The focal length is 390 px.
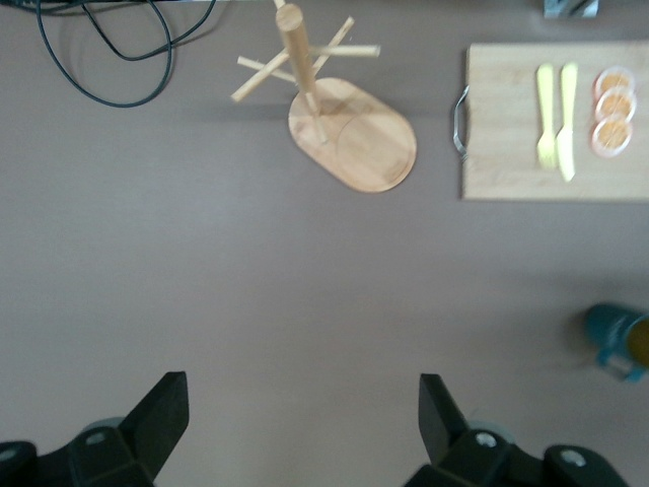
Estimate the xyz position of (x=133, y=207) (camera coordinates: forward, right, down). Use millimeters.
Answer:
(661, -328, -68)

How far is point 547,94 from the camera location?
0.601m

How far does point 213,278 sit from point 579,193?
0.608 m

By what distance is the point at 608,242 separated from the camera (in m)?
0.632

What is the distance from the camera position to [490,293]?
2.117 ft

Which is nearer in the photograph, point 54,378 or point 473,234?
point 473,234

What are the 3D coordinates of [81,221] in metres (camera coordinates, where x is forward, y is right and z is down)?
(0.666, -0.420, -0.045)

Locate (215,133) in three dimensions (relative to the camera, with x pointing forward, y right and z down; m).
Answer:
(0.648, -0.185, -0.189)

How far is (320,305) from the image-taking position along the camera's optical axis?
2.158 ft

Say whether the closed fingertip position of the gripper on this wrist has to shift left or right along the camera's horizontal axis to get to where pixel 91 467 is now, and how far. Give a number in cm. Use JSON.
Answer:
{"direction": "left", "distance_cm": 4.7}

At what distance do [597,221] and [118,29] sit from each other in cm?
84.6

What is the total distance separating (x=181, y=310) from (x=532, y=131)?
643 millimetres

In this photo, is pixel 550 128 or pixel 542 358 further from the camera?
pixel 542 358

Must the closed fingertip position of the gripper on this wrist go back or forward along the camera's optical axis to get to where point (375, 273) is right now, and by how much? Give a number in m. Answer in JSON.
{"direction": "forward", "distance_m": 0.487}

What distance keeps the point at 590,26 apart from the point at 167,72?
67.9 cm

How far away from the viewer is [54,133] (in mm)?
659

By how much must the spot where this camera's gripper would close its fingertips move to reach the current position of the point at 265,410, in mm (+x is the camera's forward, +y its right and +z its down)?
(508, -97, 216)

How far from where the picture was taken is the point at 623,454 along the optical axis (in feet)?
2.137

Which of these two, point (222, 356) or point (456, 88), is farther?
point (222, 356)

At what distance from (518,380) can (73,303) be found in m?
0.769

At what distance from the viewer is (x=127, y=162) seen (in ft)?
2.155

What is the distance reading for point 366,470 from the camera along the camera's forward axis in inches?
26.42

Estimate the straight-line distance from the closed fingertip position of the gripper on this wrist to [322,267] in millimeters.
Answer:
491

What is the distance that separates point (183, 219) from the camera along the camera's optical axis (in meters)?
0.658

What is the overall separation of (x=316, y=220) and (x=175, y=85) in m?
0.323
